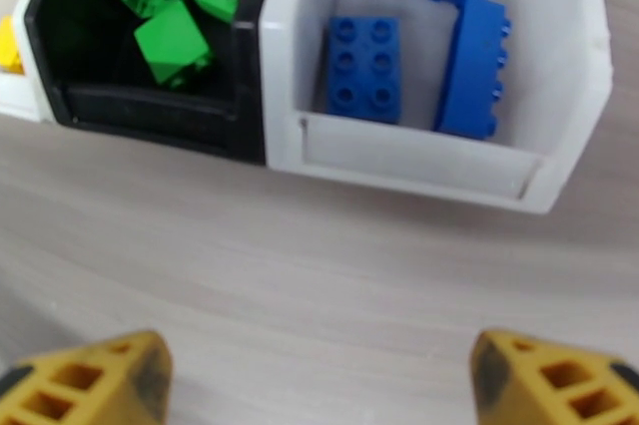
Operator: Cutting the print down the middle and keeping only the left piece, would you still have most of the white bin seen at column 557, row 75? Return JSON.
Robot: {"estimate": "no"}
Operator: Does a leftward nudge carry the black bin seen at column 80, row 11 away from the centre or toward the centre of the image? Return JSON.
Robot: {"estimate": "away from the centre"}
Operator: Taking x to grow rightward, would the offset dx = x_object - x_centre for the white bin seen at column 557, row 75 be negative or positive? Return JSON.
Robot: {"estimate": "positive"}
